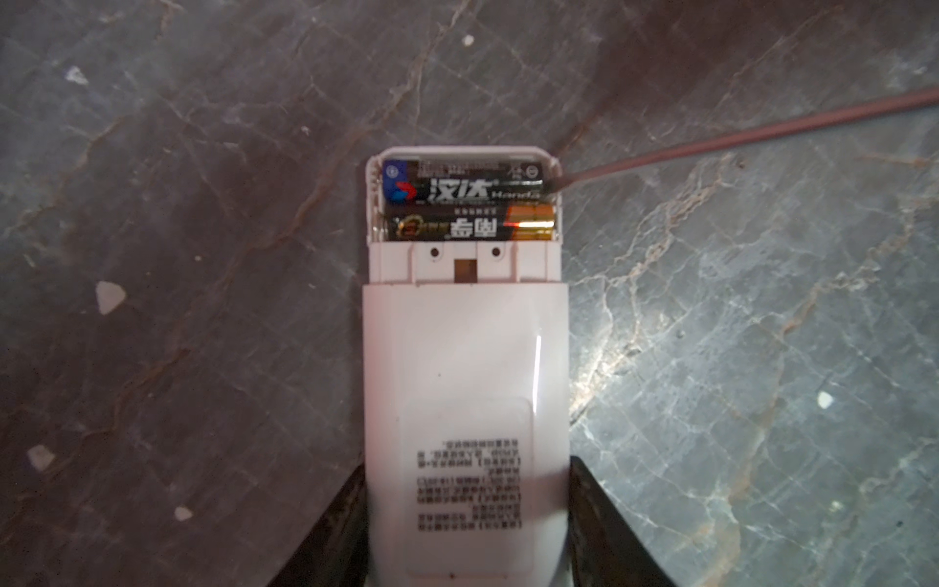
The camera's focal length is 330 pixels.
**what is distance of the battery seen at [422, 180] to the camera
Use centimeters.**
8.6 cm

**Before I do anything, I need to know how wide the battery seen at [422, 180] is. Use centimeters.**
1.0 cm

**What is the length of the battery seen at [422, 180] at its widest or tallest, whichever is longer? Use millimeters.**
42 mm

